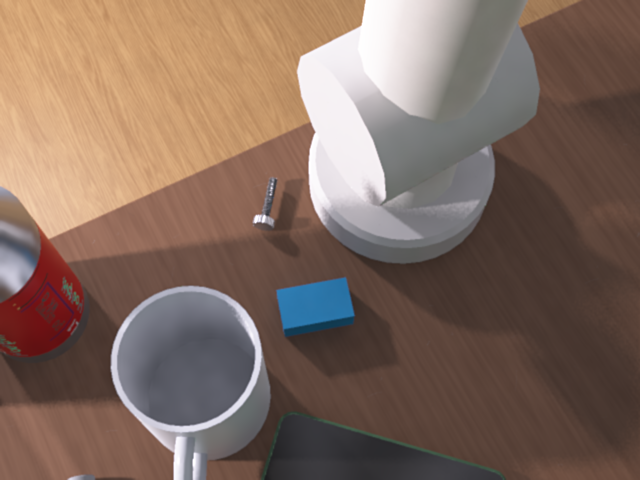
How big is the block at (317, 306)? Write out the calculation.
Actual size ≈ 4.5 cm
Opposite edges: (280, 313), (350, 300)
Size in pixels = sqrt((350 - 280)^2 + (313 - 300)^2) = 71 px
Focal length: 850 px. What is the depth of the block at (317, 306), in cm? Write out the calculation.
Depth = focal length * actual size / size in pixels = 850 * 4.5 / 71 = 53.9 cm
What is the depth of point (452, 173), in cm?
53.9
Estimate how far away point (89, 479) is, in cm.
50.7
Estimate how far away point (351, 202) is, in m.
0.555
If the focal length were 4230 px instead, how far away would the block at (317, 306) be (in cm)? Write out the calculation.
Depth = focal length * actual size / size in pixels = 4230 * 4.5 / 71 = 268.1 cm
